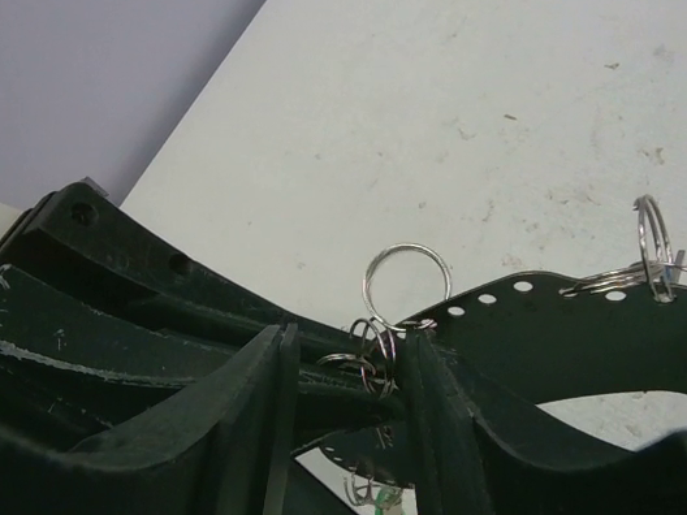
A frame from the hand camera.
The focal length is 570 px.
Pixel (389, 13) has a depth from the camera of six hundred eighteen millimetres.
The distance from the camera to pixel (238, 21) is seven hundred fifty millimetres.
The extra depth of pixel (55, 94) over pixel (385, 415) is four hundred fifty-four millimetres.
